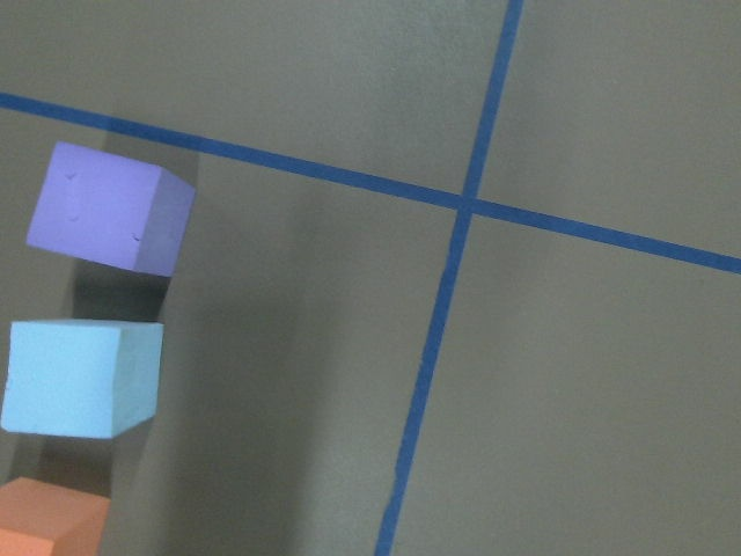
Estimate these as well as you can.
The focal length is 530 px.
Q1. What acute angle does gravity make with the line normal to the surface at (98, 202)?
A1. about 1 deg

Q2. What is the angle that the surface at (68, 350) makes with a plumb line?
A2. about 82 deg

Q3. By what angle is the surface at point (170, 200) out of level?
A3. about 89 deg

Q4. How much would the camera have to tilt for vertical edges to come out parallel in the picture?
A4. about 87 deg

